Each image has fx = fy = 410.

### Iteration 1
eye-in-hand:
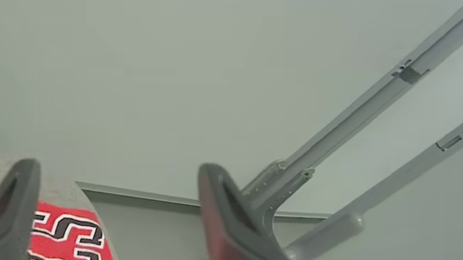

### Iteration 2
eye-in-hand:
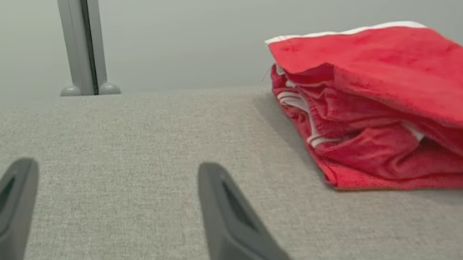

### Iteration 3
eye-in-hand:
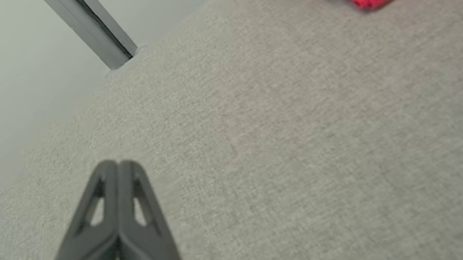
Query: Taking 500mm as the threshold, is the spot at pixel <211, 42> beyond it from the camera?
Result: Nope.
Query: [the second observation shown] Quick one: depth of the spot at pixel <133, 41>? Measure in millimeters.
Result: The spot at pixel <133, 41> is at a depth of 681mm.
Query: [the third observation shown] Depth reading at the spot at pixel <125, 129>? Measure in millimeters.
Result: Along the camera's viewing axis, the spot at pixel <125, 129> is 310mm out.
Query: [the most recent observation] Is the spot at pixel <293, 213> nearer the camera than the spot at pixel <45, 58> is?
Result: Yep.
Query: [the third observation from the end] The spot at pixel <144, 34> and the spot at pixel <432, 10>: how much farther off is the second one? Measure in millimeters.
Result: Measured from the camera, the spot at pixel <432, 10> sits behind the spot at pixel <144, 34> by 168mm.
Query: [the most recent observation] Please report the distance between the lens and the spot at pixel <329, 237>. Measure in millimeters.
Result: The z-distance from the camera to the spot at pixel <329, 237> is 181mm.
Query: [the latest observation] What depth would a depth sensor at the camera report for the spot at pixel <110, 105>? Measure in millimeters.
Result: The spot at pixel <110, 105> is at a depth of 356mm.
